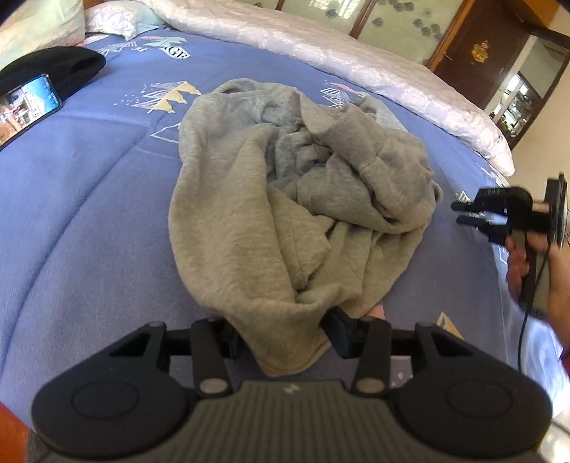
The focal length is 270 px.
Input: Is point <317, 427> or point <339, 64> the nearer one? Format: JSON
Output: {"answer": "point <317, 427>"}
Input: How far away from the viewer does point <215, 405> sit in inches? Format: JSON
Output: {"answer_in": 2.0}
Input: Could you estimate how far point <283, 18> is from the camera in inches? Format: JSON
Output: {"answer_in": 38.8}
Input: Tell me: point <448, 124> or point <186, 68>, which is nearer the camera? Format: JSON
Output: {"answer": "point <186, 68>"}
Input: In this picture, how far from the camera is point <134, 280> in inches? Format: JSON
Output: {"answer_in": 6.4}
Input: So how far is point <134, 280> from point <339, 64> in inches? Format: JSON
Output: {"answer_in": 34.6}
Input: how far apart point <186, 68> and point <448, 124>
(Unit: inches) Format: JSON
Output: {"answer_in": 35.3}
